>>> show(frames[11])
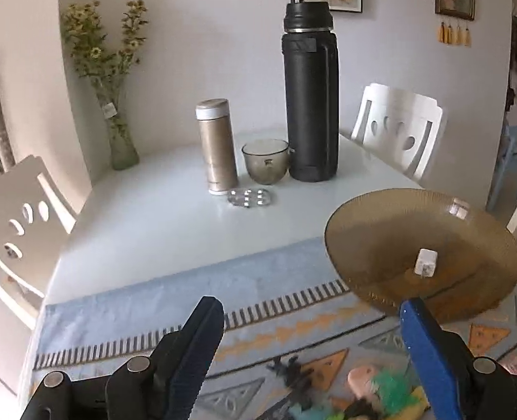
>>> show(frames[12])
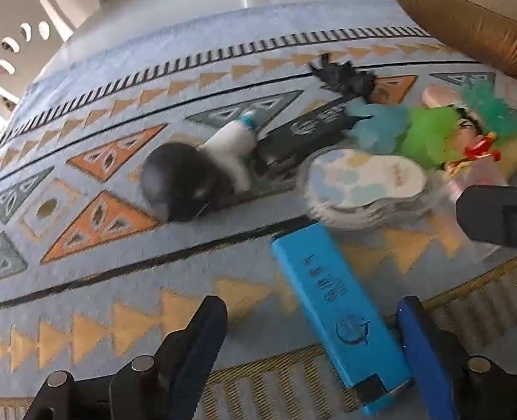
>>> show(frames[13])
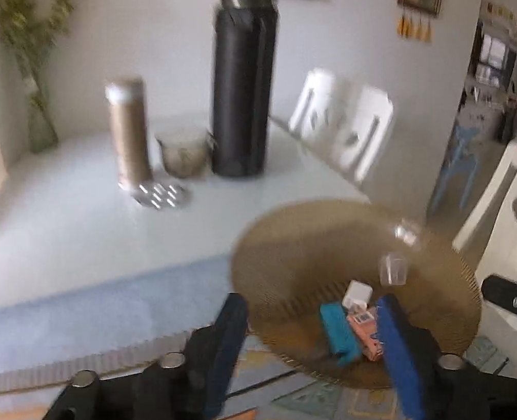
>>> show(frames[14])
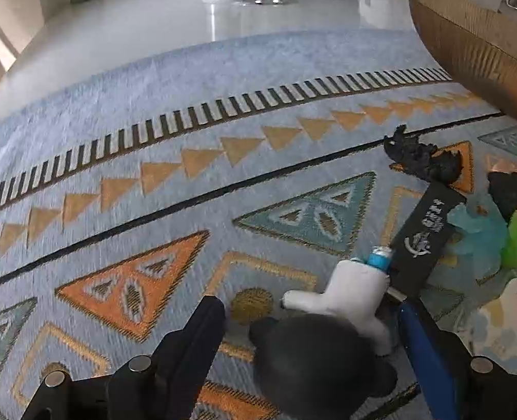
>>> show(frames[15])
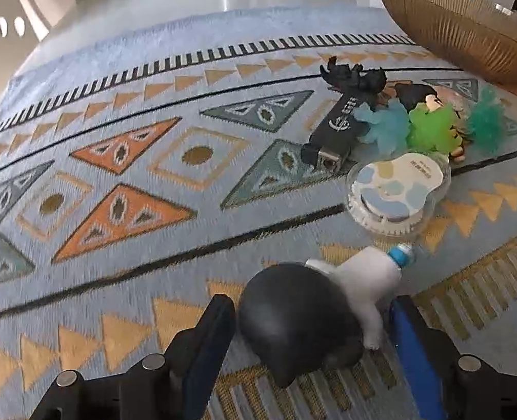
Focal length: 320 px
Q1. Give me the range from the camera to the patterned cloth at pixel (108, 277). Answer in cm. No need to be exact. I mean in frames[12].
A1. 14 centimetres

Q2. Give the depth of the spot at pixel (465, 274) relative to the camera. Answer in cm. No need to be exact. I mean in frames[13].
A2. 29 centimetres

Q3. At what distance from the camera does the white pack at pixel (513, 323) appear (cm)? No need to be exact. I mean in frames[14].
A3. 10 centimetres

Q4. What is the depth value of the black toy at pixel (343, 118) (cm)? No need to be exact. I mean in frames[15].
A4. 18 centimetres

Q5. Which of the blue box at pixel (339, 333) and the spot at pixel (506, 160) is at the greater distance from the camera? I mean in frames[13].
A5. The spot at pixel (506, 160)

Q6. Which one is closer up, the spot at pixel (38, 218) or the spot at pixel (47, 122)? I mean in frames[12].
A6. The spot at pixel (38, 218)

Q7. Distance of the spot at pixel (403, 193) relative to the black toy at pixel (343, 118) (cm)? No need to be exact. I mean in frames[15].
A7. 7 centimetres

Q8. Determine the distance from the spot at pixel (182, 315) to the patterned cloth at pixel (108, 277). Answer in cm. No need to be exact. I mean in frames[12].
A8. 5 centimetres

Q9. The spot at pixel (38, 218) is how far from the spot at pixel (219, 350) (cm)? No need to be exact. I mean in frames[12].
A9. 16 centimetres

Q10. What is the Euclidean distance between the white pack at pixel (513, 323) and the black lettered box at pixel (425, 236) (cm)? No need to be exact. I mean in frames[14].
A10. 6 centimetres

